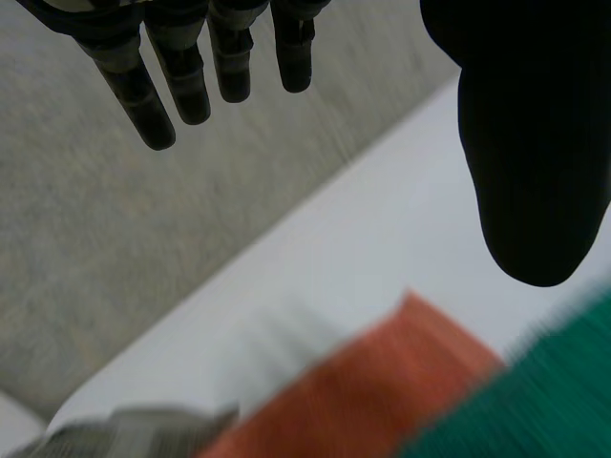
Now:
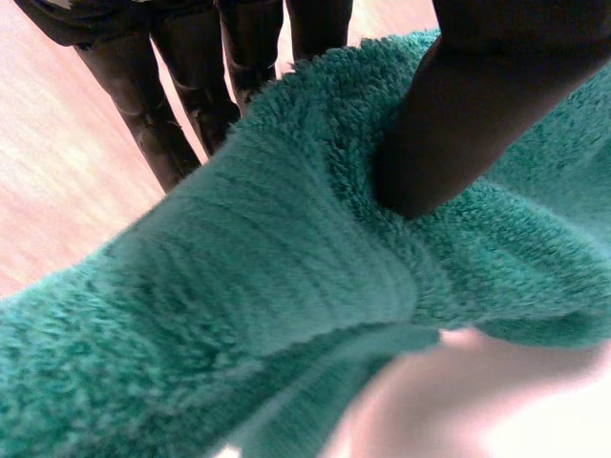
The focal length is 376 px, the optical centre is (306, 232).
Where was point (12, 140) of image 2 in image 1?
out of view
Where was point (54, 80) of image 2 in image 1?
out of view
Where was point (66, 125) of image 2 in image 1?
out of view
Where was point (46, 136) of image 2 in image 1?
out of view
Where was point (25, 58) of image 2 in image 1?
out of view
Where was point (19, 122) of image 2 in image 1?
out of view
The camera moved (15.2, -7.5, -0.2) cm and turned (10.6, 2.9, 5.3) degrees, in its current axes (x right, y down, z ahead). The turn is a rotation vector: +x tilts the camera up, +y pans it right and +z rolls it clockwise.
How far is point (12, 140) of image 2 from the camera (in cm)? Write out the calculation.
In image 1: out of view, so can't triangulate
Estimated depth ~ 49.4 cm
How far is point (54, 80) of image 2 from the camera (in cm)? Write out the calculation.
In image 1: out of view, so can't triangulate
Estimated depth ~ 51.5 cm
